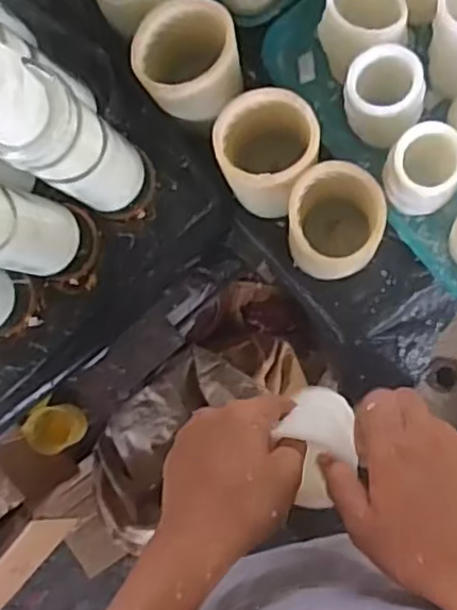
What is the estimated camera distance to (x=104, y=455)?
1.193 meters

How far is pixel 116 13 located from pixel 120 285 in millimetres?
240

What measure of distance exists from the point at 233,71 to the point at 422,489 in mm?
406

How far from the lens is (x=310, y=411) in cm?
49.8

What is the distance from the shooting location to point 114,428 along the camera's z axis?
1.151 meters

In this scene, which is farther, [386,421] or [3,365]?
[3,365]

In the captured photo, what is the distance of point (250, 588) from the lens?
0.531 meters

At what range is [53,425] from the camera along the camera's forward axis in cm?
109.3

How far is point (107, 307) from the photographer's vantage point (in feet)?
2.256

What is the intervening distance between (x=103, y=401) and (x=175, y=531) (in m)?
0.740

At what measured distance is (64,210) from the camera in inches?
24.79

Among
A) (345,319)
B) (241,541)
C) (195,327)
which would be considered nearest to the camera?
(241,541)

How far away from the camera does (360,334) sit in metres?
0.679

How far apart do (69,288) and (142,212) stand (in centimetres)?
10.3

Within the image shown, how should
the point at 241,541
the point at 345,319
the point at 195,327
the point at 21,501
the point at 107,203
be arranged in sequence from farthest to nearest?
the point at 195,327
the point at 21,501
the point at 345,319
the point at 107,203
the point at 241,541

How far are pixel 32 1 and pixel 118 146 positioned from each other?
20.6 centimetres

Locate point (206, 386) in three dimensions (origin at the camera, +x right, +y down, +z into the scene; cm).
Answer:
(-3.5, 13.1, 110.9)

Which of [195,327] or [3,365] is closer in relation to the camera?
[3,365]

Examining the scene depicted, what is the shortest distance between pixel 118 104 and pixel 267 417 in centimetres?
35.1

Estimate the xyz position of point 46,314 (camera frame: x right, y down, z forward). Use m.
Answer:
(-0.175, 0.010, 0.680)

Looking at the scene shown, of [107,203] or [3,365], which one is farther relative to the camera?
[3,365]

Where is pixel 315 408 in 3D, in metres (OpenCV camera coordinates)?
(0.064, 0.077, 0.504)

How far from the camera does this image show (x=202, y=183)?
663mm
